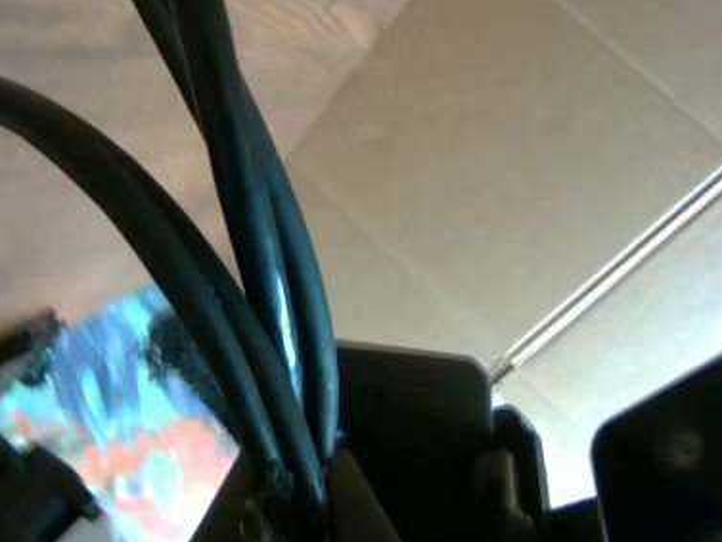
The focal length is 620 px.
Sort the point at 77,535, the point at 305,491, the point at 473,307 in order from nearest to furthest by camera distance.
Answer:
the point at 305,491 < the point at 77,535 < the point at 473,307

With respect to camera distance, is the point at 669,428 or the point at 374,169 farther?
the point at 374,169

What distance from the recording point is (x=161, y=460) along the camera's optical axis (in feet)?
3.77

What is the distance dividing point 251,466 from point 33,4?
0.883 ft

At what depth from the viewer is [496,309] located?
898mm

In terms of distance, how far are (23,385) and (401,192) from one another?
0.54 m

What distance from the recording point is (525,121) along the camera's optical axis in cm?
81.8

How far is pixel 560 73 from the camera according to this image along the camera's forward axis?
31.24 inches

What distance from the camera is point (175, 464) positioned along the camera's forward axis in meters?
1.14

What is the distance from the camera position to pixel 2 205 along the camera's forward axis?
36.5 centimetres

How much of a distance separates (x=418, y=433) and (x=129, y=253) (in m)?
0.56

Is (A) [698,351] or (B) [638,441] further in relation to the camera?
(A) [698,351]

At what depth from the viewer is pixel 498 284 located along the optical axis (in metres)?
0.89

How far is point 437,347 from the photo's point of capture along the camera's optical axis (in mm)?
935

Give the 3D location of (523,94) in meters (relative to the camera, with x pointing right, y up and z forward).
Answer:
(0.207, 0.226, 0.810)

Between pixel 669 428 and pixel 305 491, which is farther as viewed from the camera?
pixel 669 428

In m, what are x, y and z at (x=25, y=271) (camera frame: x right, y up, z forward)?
(-0.261, 0.000, 0.463)

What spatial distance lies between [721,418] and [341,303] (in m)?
0.84

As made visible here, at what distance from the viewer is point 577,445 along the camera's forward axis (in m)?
0.93

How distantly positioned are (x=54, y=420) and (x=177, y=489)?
28.4 centimetres

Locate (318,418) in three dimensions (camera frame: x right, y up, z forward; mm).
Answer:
(-6, -21, 87)

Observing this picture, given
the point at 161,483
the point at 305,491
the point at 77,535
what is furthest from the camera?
the point at 161,483

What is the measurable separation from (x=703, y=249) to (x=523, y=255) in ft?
0.71
